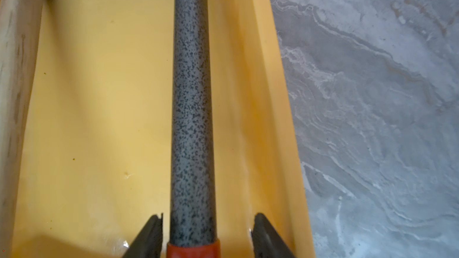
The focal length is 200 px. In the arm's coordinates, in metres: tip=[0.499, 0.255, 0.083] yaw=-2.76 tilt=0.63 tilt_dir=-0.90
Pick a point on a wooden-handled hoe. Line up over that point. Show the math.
Wooden-handled hoe: at (4, 93)
Spot straight below the gripper: (210, 226)
Gap right in the image ~ -0.147 m
Gap up in the image ~ 0.068 m
Image right, in the arm's axes = (cos(yaw), sin(yaw)) = (cos(-2.76), sin(-2.76)) = (-0.928, -0.372)
Image up, in the arm's axes = (-sin(yaw), cos(yaw)) = (0.372, -0.928)
Move = gap right * image right + gap up * image up = -0.147 * (-0.928, -0.372) + 0.068 * (0.372, -0.928) = (0.162, -0.008) m
New position = tip + move = (0.499, 0.255) + (0.162, -0.008) = (0.661, 0.247) m
Distance to move = sqrt(0.162**2 + (-0.008)**2) = 0.162 m
Lined up already (within 0.02 m)? 0.162 >= 0.02, so no
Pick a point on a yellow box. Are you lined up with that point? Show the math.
Yellow box: at (108, 93)
Spot straight below the gripper: (210, 226)
Gap right in the image ~ -0.099 m
Gap up in the image ~ 0.075 m
Image right, in the arm's axes = (cos(yaw), sin(yaw)) = (cos(-2.76), sin(-2.76)) = (-0.928, -0.372)
Image up, in the arm's axes = (-sin(yaw), cos(yaw)) = (0.372, -0.928)
Move = gap right * image right + gap up * image up = -0.099 * (-0.928, -0.372) + 0.075 * (0.372, -0.928) = (0.120, -0.033) m
New position = tip + move = (0.499, 0.255) + (0.120, -0.033) = (0.619, 0.222) m
Distance to move = sqrt(0.120**2 + (-0.033)**2) = 0.124 m
Lined up (within 0.02 m)? 0.124 >= 0.02, so no
